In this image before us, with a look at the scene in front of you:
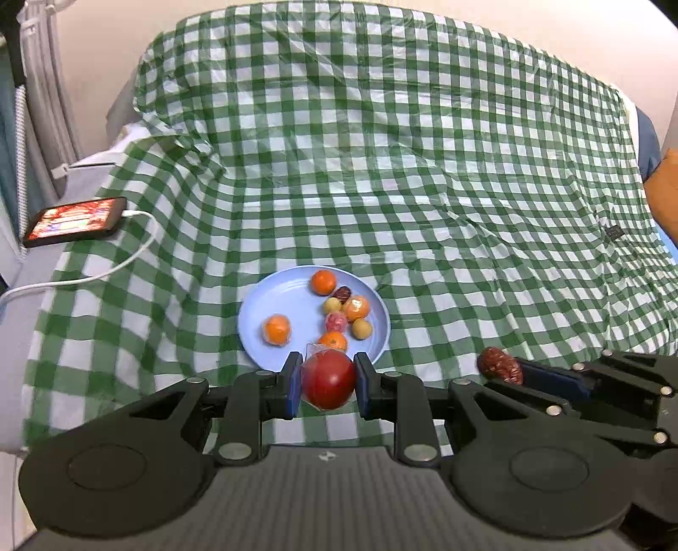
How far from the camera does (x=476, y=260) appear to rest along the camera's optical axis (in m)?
0.543

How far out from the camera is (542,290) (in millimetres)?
492

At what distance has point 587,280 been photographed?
518 millimetres

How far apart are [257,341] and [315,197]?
36.7 cm

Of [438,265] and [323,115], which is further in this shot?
[323,115]

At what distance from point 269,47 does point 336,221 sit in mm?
425

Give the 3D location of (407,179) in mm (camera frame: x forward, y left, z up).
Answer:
(689, -182, 237)

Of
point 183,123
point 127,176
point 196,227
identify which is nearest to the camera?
point 127,176

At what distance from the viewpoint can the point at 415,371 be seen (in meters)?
0.386

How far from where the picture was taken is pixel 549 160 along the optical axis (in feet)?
2.325

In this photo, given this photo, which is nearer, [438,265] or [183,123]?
[438,265]

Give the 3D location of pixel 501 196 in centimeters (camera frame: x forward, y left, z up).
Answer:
(69.2, -43.7, 21.7)

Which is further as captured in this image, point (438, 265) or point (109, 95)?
point (109, 95)

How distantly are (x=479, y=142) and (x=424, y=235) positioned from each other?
14.26 inches

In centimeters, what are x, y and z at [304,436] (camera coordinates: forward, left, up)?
(32.2, 2.8, -17.3)

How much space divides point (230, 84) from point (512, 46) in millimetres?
762

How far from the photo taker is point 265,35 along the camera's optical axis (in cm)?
52.3

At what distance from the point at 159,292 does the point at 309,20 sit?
25.08 inches

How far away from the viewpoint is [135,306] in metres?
0.301

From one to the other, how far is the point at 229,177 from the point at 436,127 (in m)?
0.509

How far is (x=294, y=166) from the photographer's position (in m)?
0.663

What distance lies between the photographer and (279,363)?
0.377 metres

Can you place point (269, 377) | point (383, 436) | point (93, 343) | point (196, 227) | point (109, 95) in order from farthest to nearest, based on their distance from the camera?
point (109, 95), point (196, 227), point (383, 436), point (93, 343), point (269, 377)
